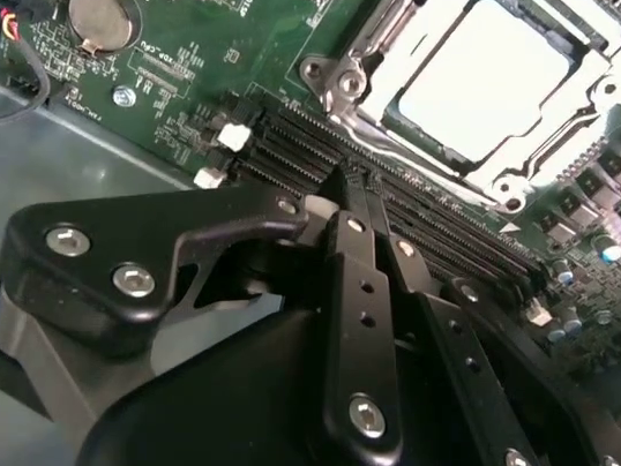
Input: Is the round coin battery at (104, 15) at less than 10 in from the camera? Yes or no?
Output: yes
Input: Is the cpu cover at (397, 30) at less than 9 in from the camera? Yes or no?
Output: yes
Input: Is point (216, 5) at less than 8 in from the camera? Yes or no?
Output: yes
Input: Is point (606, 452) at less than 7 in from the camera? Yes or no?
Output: yes
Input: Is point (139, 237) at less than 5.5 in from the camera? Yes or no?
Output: yes
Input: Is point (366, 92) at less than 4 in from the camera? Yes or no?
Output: no
